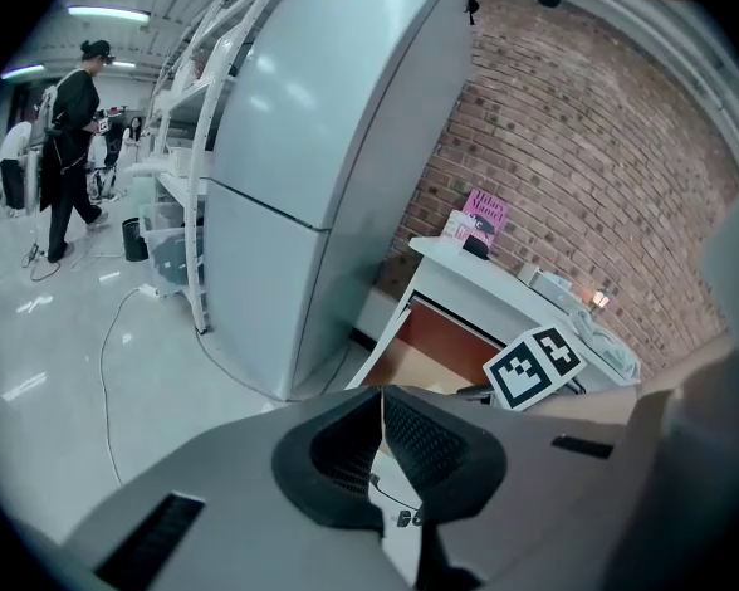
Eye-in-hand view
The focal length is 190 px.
Estimate the distance that separates point x=422, y=392 and the tall grey cabinet at x=331, y=176. [millimetres]
Answer 'absent' if you can't see it.
Close to 338 mm.
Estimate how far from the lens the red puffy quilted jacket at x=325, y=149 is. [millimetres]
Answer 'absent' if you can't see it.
absent
